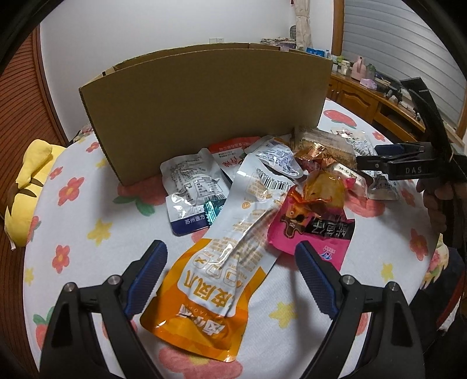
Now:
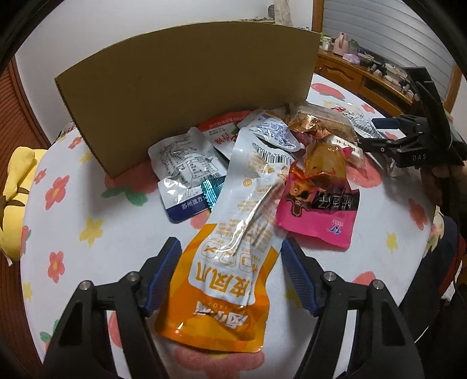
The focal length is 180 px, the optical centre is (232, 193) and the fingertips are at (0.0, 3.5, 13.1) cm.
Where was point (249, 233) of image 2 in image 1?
[238, 252]
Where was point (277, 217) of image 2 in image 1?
[269, 237]
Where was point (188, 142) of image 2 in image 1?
[198, 162]
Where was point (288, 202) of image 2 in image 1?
[283, 223]
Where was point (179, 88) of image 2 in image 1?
[194, 111]
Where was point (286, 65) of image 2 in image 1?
[297, 92]
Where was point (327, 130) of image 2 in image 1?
[332, 158]
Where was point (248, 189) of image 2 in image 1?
[245, 211]
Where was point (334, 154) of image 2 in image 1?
[334, 183]
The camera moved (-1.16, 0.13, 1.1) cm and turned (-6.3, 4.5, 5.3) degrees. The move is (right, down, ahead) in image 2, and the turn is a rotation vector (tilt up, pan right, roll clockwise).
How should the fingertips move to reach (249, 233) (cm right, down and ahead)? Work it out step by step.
In image 1: (238, 252)
Lens distortion: small
With the camera's turn undone = (238, 252) rotated by (6.3, -4.5, -5.3) degrees = (228, 231)
Parallax in x = 228 - 249 = -21 px
Pixels from centre = 228 - 232 = -4 px
Depth = (focal length * move right - pixels from centre * move ahead) / parallax = (180 * (-1.16) - (-4) * 1.1) / (-21) = (-208.8 - (-4.4)) / (-21) = -204.4 / (-21) = 9.7 cm
Right of the camera = (x - centre x) * depth / focal length = (249 - 232) * 9.7 / 180 = 0.9 cm
Down from the camera = (y - centre y) * depth / focal length = (233 - 193) * 9.7 / 180 = 2.2 cm
Offset = (right, down, depth) - fingertips = (0.9, 2.2, 9.7) - (0.0, 3.5, 13.1) = (0.9, -1.3, -3.4) cm
Between the fingers? no
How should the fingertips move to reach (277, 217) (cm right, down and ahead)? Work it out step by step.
In image 1: (269, 237)
Lens distortion: small
With the camera's turn undone = (269, 237) rotated by (6.3, -4.5, -5.3) degrees = (257, 213)
Parallax in x = 257 - 277 = -20 px
Pixels from centre = 257 - 232 = 25 px
Depth = (focal length * move right - pixels from centre * move ahead) / parallax = (180 * (-1.16) - 25 * 1.1) / (-20) = (-208.8 - 27.5) / (-20) = -236.3 / (-20) = 11.8 cm
Right of the camera = (x - centre x) * depth / focal length = (277 - 232) * 11.8 / 180 = 3.0 cm
Down from the camera = (y - centre y) * depth / focal length = (217 - 193) * 11.8 / 180 = 1.6 cm
Offset = (right, down, depth) - fingertips = (3.0, 1.6, 11.8) - (0.0, 3.5, 13.1) = (3.0, -1.9, -1.3) cm
Between the fingers? no
